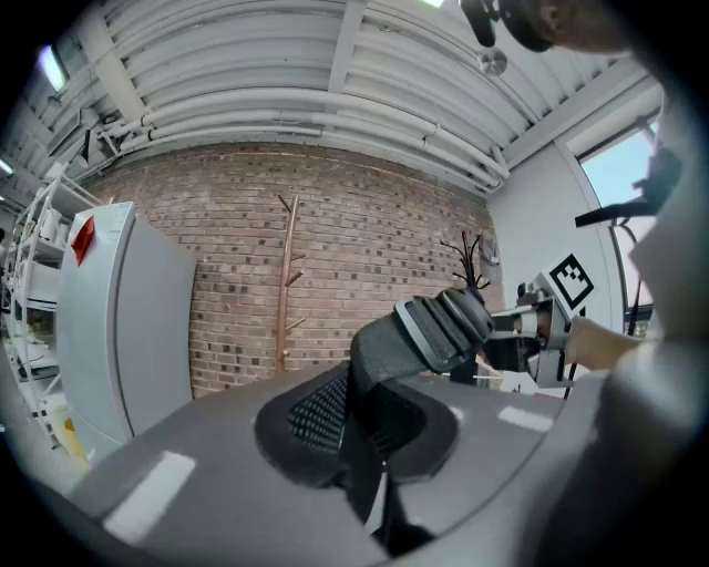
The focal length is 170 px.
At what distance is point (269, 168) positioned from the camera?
3.305 feet

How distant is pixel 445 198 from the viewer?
137.1cm

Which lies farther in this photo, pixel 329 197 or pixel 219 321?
pixel 329 197

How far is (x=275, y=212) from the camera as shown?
0.974 metres

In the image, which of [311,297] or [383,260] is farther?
[383,260]

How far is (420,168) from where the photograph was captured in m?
1.351

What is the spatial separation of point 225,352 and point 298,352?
0.434 m

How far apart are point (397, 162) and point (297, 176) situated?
908 millimetres

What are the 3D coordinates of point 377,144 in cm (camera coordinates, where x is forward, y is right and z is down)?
(108.7, 20.1, -109.3)

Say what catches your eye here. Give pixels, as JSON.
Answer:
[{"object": "strap", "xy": [427, 331]}]

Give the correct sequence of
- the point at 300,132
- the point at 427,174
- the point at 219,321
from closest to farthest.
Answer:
the point at 219,321 → the point at 300,132 → the point at 427,174

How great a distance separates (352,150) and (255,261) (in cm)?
119.8

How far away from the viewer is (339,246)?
1.039 metres

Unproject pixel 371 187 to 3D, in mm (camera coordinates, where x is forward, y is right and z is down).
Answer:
(1175, 153, -732)

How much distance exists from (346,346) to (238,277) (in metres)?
0.754

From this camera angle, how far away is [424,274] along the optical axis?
116.2cm

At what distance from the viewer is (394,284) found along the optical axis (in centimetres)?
109.1

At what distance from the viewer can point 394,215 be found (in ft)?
3.873
